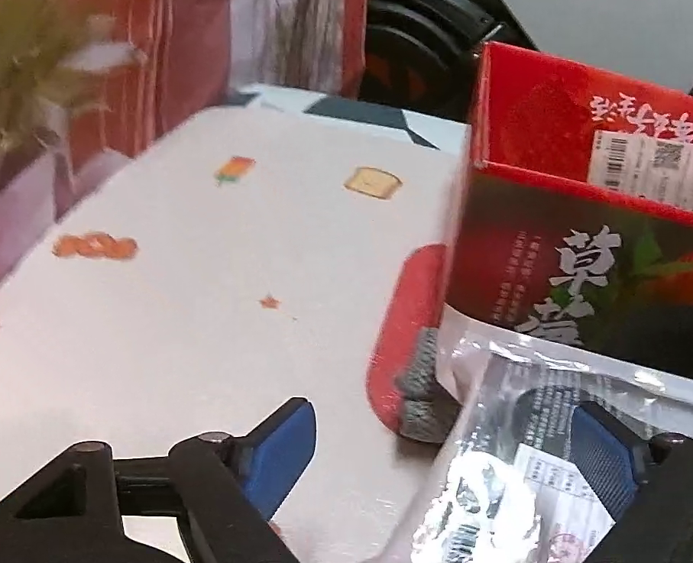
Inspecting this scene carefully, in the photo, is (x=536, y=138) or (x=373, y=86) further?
(x=373, y=86)

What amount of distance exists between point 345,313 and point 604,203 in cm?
16.9

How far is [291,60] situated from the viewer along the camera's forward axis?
0.695 m

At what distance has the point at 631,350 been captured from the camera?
23.1cm

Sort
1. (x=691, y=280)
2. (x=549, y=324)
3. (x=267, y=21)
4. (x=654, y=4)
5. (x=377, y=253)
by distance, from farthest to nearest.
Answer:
(x=654, y=4)
(x=267, y=21)
(x=377, y=253)
(x=549, y=324)
(x=691, y=280)

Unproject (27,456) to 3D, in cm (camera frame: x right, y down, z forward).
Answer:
(-16.1, 8.5, 24.3)

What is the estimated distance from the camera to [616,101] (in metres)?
0.399

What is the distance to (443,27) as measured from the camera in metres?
0.917

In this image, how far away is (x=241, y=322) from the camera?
331 millimetres

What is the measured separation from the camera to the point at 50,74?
0.327 metres

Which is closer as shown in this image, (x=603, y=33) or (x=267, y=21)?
(x=267, y=21)

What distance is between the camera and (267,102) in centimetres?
59.2

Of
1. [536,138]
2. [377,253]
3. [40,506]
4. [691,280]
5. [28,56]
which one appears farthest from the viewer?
[536,138]

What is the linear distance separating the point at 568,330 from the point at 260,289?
184 millimetres

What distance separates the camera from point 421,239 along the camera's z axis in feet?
1.344

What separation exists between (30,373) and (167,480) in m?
0.243

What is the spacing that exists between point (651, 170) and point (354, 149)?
0.864ft

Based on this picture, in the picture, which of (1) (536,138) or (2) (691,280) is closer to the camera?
(2) (691,280)

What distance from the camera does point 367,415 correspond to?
0.285m

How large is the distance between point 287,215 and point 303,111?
0.206 m

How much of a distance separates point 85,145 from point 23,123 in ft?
0.255

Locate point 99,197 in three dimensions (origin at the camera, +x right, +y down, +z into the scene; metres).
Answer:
(-0.195, -0.064, 0.416)

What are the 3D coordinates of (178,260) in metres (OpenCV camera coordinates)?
(-0.112, -0.013, 0.370)
